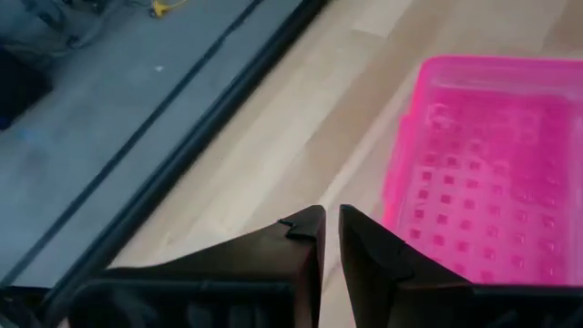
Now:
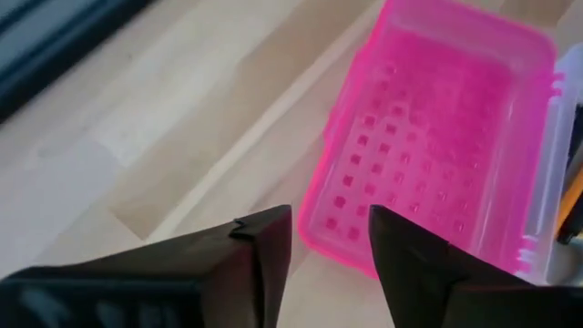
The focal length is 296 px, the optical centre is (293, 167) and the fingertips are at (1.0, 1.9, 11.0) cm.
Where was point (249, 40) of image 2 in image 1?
[311, 124]
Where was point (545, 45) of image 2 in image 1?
out of view
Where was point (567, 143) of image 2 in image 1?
out of view
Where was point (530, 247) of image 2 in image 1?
out of view
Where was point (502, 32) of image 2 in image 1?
[546, 69]
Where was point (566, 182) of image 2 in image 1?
out of view
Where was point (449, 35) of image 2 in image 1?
[492, 82]
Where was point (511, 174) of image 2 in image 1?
out of view
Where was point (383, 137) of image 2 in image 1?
[443, 188]
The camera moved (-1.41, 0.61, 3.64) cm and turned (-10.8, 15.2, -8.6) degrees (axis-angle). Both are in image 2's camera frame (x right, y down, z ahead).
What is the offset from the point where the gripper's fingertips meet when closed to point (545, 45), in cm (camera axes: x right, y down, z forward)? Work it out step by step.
Same point in image 1: out of view, so can't triangulate
Depth ~ 22.6 cm
Right of the camera ~ 19.5 cm
Down from the camera ~ -9.5 cm
From the fingertips = (right, down, depth) - fingertips = (19.5, -9.5, 22.6) - (1.0, 1.9, 11.0) = (18.5, -11.4, 11.6) cm
Would the fingertips close on that exact spot? no
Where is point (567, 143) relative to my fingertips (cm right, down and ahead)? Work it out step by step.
Same point in image 1: out of view, so can't triangulate
Depth ~ 19.7 cm
Right of the camera ~ 18.5 cm
Down from the camera ~ -1.6 cm
From the fingertips = (right, down, depth) - fingertips = (18.5, -1.6, 19.7) - (1.0, 1.9, 11.0) = (17.5, -3.5, 8.7) cm
Would the fingertips close on that exact spot? no
